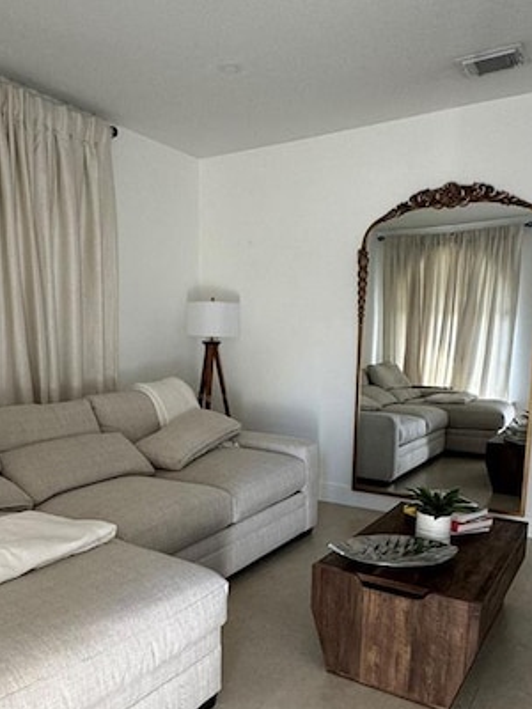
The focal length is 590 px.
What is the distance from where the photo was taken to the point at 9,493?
2.28 meters

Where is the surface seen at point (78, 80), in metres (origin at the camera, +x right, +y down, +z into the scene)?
(-1.03, -1.44, 3.32)

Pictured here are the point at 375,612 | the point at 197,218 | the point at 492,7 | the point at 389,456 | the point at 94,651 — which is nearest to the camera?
the point at 94,651

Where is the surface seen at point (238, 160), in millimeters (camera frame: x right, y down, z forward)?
(-240, -1419, 4673)

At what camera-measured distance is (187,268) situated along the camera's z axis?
4.73 metres

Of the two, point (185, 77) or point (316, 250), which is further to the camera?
point (316, 250)

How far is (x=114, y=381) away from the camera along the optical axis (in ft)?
12.4

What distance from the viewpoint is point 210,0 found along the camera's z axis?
2.59m

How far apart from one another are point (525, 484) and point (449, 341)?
104 cm

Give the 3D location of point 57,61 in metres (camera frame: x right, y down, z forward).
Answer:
(-1.06, -1.44, 3.09)

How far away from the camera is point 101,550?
73.2 inches

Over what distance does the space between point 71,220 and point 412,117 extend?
87.4 inches

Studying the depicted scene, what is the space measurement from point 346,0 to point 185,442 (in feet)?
6.93

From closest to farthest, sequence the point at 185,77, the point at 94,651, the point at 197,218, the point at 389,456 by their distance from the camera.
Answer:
the point at 94,651
the point at 185,77
the point at 389,456
the point at 197,218

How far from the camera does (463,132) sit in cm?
386

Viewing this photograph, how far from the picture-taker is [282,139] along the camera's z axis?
14.4ft

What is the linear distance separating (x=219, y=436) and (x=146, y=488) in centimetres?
73

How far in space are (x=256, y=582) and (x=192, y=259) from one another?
279cm

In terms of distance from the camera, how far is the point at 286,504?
10.4ft

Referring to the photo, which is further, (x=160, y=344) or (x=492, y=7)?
(x=160, y=344)

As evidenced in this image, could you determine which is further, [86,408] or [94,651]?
[86,408]

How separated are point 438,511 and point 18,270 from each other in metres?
2.46

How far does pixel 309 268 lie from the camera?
4397mm
